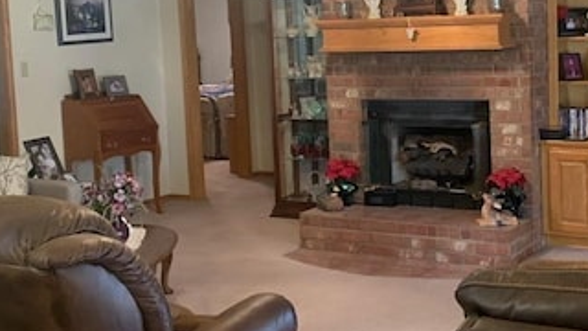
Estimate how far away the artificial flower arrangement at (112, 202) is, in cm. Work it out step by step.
Opposite edges: (122, 173), (122, 239)
Actual size ≈ 32.2 cm
Size in the image = 239 − 173 = 66 px
Focal length ≈ 890 px
Depth = focal length × actual size / size in the image = 890 × 32.2 / 66 = 434.2 cm
